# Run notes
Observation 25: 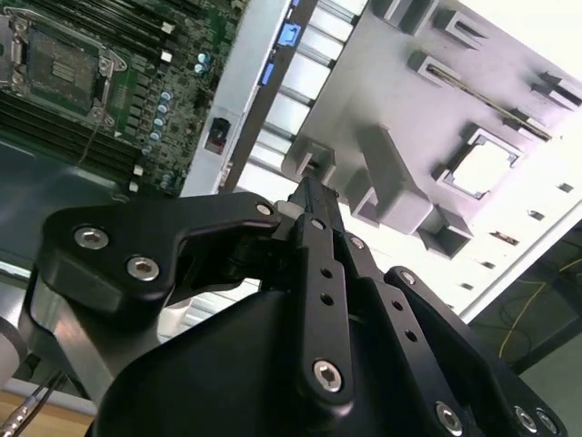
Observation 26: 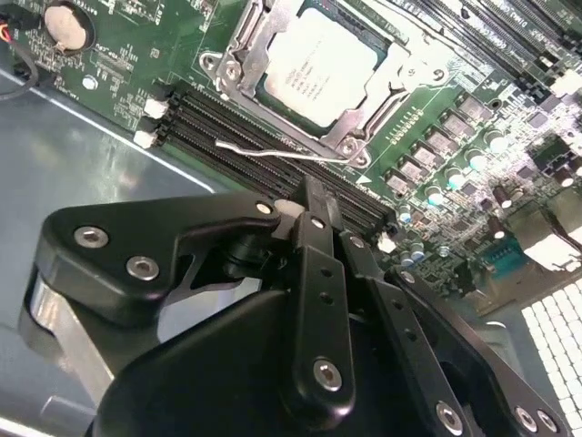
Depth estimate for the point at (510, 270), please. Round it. About 22cm.
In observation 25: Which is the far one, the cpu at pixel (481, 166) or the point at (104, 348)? The cpu at pixel (481, 166).
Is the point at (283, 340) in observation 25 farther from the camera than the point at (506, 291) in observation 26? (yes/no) No.
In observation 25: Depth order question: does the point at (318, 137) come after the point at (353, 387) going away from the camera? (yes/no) Yes.
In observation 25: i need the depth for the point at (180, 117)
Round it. About 34cm.
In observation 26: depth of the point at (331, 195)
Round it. About 15cm.
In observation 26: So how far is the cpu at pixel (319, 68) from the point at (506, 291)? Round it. About 17cm.
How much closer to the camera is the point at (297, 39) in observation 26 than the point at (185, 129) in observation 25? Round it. 18cm.
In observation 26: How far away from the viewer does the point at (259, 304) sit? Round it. About 8cm.
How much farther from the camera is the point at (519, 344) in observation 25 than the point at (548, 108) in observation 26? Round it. 156cm.
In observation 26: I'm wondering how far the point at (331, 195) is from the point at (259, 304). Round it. About 8cm.
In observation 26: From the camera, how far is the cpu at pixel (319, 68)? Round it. About 17cm.
